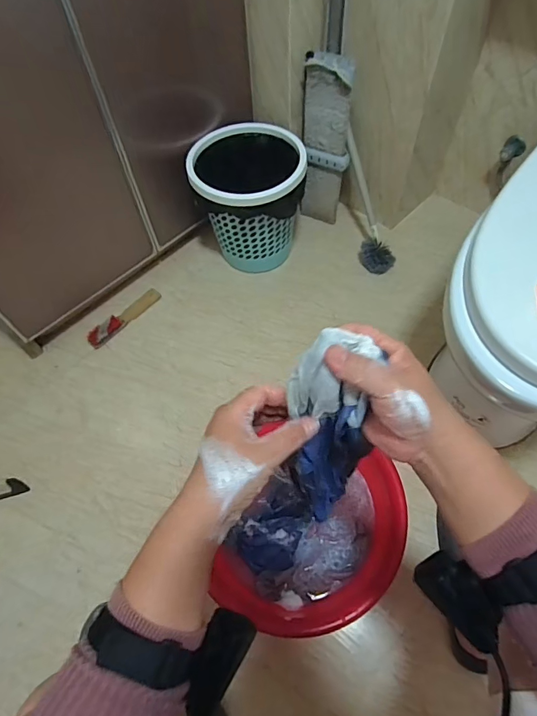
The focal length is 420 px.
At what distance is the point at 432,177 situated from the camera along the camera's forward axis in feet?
3.738

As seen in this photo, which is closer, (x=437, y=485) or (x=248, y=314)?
(x=437, y=485)

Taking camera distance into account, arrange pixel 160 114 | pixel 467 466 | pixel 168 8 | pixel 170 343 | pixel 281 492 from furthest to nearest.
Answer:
1. pixel 160 114
2. pixel 168 8
3. pixel 170 343
4. pixel 281 492
5. pixel 467 466

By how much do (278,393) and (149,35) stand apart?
1.645 metres

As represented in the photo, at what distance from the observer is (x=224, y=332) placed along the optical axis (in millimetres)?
1028

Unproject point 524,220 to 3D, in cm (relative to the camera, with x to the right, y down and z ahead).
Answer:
(45.0, -24.1, 71.5)

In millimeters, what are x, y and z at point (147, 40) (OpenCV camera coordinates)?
(-422, -1115, 1479)

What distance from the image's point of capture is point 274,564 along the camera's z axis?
0.714 meters

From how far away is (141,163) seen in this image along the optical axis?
3.247ft

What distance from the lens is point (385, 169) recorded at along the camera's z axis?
1031mm

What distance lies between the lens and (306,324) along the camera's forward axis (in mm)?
1010

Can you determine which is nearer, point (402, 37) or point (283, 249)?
point (402, 37)

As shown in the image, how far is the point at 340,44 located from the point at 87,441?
99.4 centimetres

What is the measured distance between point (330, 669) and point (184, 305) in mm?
821

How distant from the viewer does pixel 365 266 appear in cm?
106.0

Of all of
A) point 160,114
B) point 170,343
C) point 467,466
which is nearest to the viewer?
point 467,466

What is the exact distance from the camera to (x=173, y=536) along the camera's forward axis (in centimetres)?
30.5

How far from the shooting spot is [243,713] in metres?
0.663

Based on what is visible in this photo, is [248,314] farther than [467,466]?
Yes

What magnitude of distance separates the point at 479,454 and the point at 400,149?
88.8 centimetres

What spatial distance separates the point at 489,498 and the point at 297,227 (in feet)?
3.225

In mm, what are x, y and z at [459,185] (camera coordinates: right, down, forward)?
(539, -485, 1154)

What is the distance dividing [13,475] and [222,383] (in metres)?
0.463
